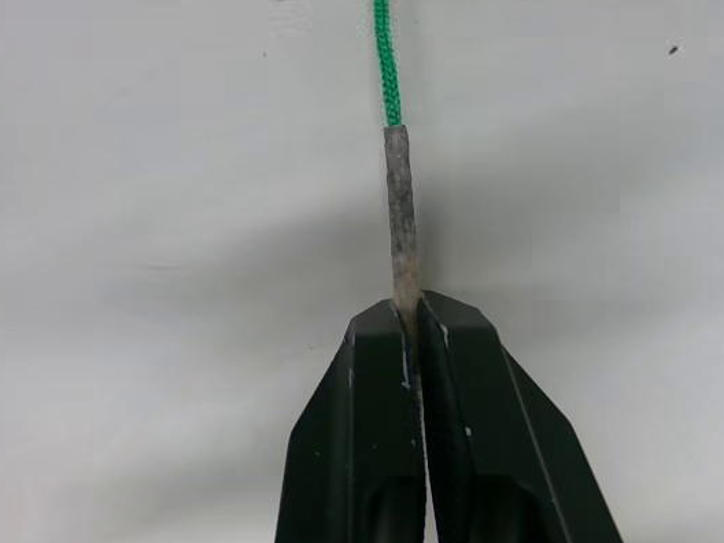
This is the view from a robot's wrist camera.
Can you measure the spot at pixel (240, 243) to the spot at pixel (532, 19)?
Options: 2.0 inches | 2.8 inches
2.8 inches
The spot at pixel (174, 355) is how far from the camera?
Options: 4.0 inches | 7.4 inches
4.0 inches
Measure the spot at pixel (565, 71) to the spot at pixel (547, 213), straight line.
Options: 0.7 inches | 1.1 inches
1.1 inches
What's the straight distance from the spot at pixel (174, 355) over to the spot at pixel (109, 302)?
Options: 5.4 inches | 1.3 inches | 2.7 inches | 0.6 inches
0.6 inches
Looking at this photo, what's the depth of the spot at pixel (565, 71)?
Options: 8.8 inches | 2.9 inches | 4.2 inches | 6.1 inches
4.2 inches
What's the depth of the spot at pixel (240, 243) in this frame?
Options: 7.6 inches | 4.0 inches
4.0 inches
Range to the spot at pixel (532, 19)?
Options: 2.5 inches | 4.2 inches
4.2 inches
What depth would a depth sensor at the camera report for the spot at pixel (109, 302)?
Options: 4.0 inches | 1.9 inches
4.0 inches
